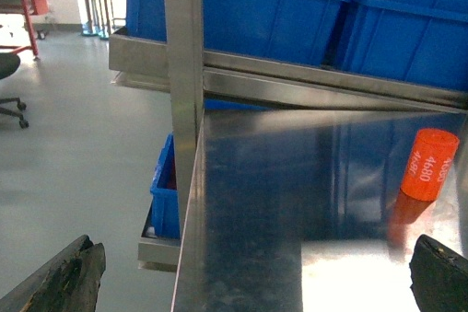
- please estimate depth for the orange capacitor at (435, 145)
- Its depth is about 44.2 centimetres.
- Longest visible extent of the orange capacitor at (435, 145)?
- Probably 9.4 centimetres.
